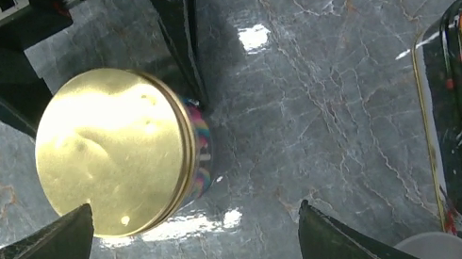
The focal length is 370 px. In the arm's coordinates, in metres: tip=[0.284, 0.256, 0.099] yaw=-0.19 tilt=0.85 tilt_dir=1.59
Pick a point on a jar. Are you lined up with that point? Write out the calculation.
Jar: pixel (122, 162)
Where the gripper would land if lowered straight down: (229, 194)
Error right in the picture: about -0.039 m
Error up in the picture: about 0.023 m
Picture right, in the arm's axes = (cos(yaw), sin(yaw)) = (cos(-0.19), sin(-0.19)) = (0.982, -0.189)
Picture up, in the arm's axes = (-sin(yaw), cos(yaw)) = (0.189, 0.982)
Move = error right * picture right + error up * picture up = -0.039 * (0.982, -0.189) + 0.023 * (0.189, 0.982) = (-0.034, 0.030) m
New position = tip + move = (0.284, 0.256) + (-0.034, 0.030) = (0.250, 0.286) m
Distance to move = sqrt((-0.034)^2 + 0.030^2) = 0.045 m
Lined up (within 0.02 m)? 0.045 >= 0.02, so no
